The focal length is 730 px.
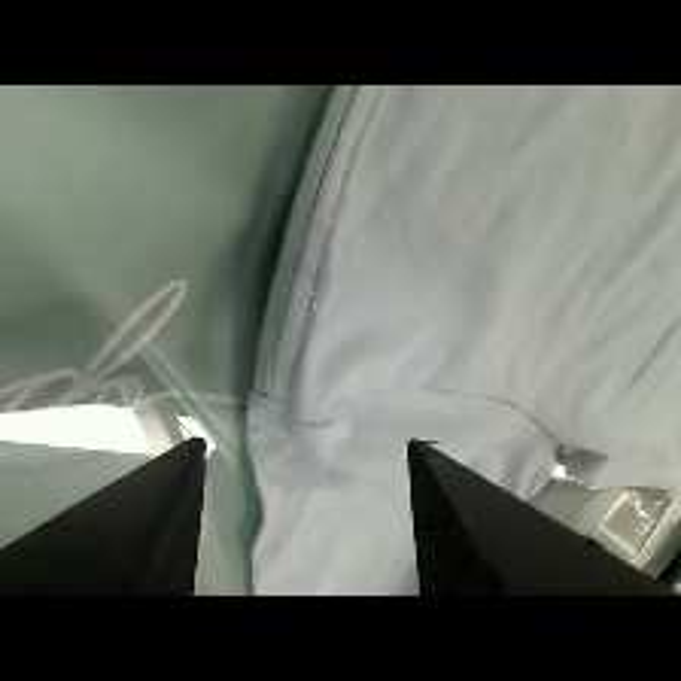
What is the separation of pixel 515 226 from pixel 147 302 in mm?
133

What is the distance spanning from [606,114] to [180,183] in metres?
0.15

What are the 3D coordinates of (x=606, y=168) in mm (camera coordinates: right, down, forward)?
(102, -65, 258)

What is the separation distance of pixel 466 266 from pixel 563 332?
9.7cm

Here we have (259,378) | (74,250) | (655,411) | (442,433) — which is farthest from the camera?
(655,411)

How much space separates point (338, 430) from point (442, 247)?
6.9 cm

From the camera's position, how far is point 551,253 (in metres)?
0.27

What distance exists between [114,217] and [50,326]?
0.03m

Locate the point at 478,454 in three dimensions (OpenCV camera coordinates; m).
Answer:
(0.072, 0.046, 0.327)

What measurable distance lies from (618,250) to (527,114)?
11.3 cm

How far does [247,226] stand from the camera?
0.17 meters

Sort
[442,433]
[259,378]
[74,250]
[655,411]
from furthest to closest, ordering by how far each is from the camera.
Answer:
1. [655,411]
2. [442,433]
3. [259,378]
4. [74,250]

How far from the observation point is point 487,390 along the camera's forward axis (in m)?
0.30

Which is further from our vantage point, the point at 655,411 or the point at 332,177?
the point at 655,411

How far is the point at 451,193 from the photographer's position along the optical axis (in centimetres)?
21.2

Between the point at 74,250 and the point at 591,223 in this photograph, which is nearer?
the point at 74,250

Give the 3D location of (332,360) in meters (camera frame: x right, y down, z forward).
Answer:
(0.005, 0.002, 0.220)

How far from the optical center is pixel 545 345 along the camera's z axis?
310 mm

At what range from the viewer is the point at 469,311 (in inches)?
10.02

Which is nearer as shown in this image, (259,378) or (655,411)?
(259,378)

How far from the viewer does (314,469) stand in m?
0.25

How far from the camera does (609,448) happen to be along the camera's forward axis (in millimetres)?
443

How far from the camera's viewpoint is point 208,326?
0.18m
